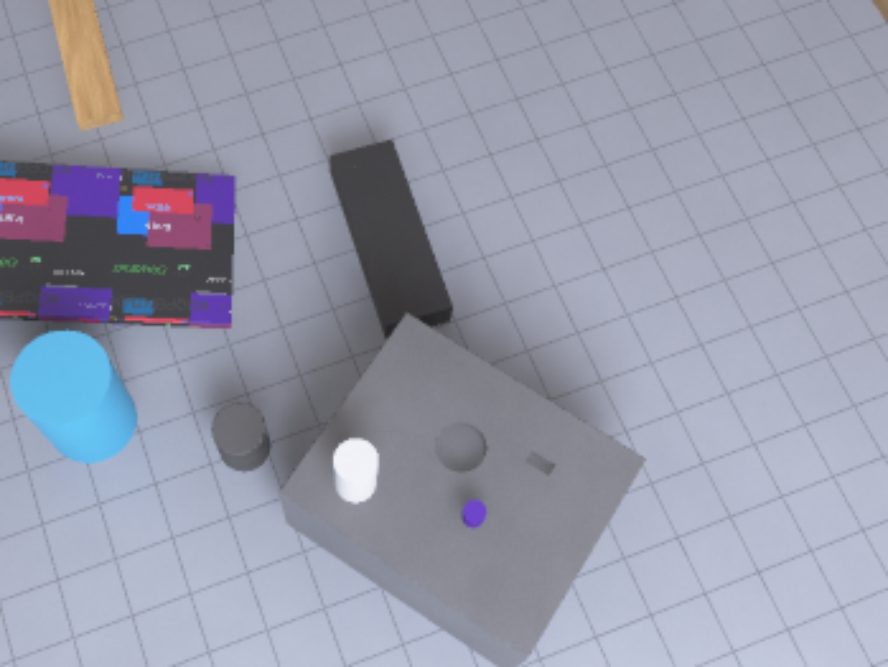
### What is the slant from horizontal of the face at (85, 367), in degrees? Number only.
0

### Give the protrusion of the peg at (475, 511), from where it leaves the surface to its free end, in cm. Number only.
0.7

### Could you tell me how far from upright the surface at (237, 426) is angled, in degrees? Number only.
90

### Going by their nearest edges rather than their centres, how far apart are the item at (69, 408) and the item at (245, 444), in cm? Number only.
3.4

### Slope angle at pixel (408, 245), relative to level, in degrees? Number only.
0

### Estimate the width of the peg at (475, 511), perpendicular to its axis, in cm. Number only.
0.8

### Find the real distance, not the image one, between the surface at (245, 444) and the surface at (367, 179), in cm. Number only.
12.8

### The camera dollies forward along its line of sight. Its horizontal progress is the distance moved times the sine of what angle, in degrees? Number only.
23

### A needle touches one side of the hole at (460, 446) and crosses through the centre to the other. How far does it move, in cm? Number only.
1.8

